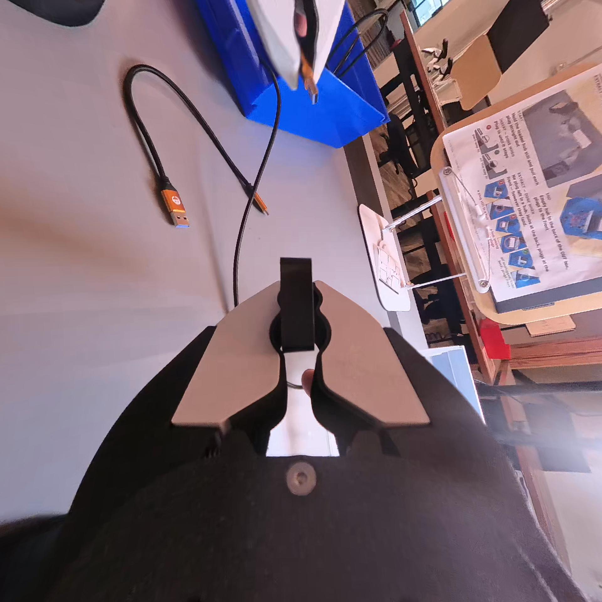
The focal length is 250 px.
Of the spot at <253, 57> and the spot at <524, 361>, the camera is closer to the spot at <253, 57>.
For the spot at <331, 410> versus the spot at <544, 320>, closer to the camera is the spot at <331, 410>.
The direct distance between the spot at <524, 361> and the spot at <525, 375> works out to 0.17 meters.
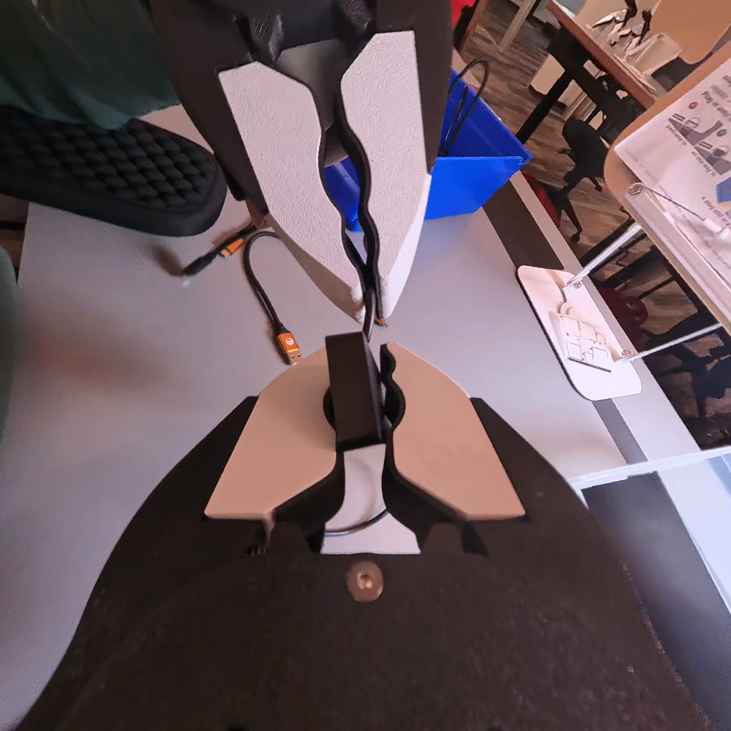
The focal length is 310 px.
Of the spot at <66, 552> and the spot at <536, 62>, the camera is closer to the spot at <66, 552>.
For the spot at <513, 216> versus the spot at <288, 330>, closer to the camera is the spot at <288, 330>.
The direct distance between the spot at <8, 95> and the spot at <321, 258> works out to 0.31 meters.
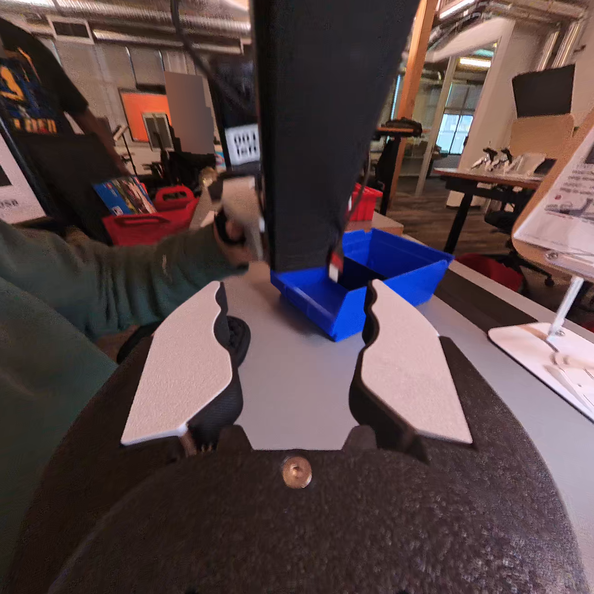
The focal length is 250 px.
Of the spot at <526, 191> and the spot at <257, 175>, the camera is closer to the spot at <257, 175>.
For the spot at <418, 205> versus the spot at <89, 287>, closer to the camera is the spot at <89, 287>.
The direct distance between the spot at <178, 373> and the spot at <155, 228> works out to 1.05 meters.
